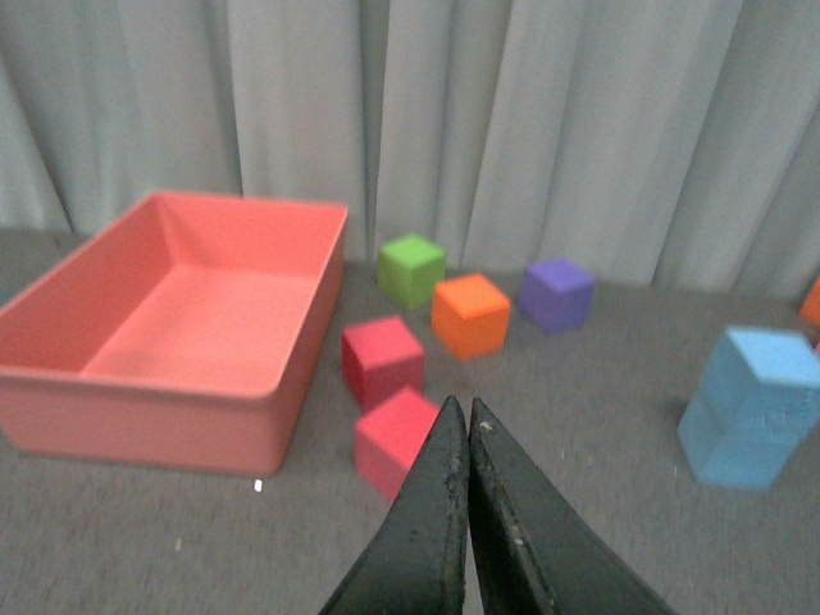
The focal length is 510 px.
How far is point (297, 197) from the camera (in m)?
0.683
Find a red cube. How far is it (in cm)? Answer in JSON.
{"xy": [399, 437], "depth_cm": 37.6}
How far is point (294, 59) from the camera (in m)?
0.583
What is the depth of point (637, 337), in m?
0.605
